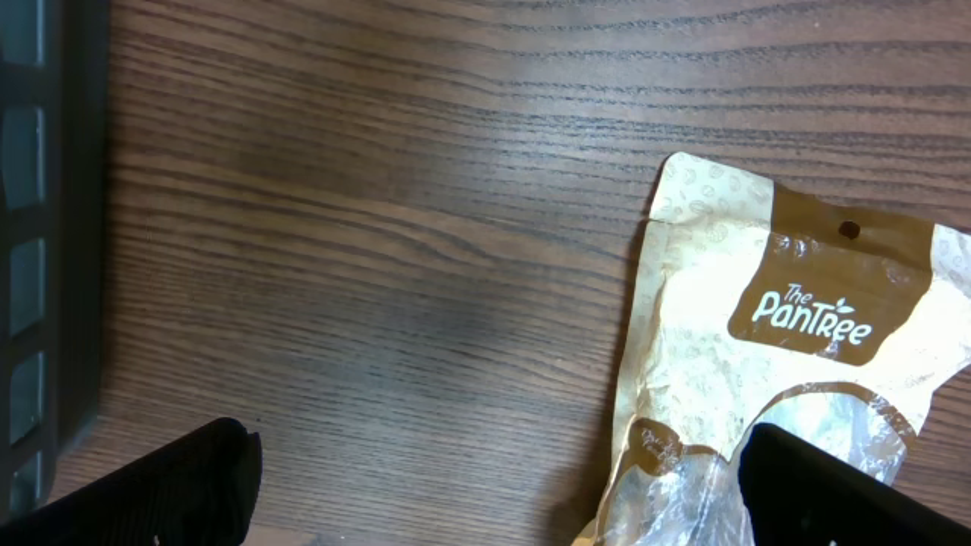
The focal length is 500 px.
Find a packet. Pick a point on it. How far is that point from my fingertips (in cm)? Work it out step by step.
Where the fingertips would meet: pixel (481, 448), depth ~ 9.5 cm
Packet: pixel (800, 316), depth ~ 19.4 cm
Ahead = object depth - fingertip depth = 19.4 - 9.5 = 9.9 cm
Right of the fingertips ~ 12.5 cm
Down from the fingertips ~ -1.7 cm
Straight-line distance = sqrt(ahead**2 + right**2 + down**2) = sqrt(9.9**2 + 12.5**2 + (-1.7)**2) = 16.0 cm
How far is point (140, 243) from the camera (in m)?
0.188
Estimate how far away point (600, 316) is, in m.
0.205
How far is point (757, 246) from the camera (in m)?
0.183
